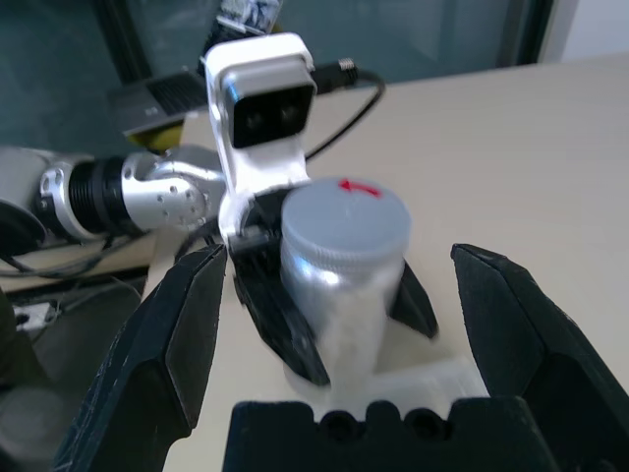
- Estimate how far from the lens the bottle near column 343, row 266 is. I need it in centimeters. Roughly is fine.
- 15 centimeters, roughly.
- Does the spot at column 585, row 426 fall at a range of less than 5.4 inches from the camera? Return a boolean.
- True
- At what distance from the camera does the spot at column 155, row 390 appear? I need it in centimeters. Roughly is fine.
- Roughly 8 centimeters from the viewpoint.
